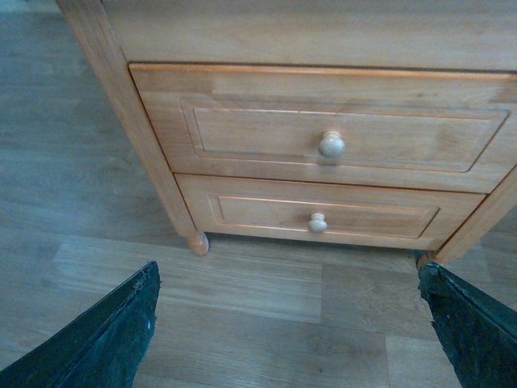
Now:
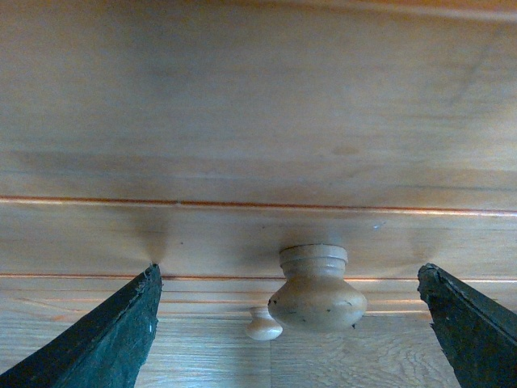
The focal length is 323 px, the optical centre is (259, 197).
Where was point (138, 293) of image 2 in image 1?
on the gripper
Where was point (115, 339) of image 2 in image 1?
on the gripper
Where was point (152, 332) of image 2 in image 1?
on the gripper
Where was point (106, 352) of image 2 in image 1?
on the gripper
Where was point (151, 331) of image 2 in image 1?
on the gripper
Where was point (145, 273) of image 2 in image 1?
on the gripper
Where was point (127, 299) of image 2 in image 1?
on the gripper
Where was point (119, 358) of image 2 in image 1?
on the gripper
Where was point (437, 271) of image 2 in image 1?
on the gripper
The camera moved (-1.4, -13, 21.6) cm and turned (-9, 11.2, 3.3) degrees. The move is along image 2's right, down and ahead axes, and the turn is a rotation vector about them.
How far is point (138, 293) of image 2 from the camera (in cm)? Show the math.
In image 1: it moves with the camera, so can't triangulate
Depth ≈ 8.3 cm
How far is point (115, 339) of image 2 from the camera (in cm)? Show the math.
In image 1: it moves with the camera, so can't triangulate
Depth ≈ 7.5 cm
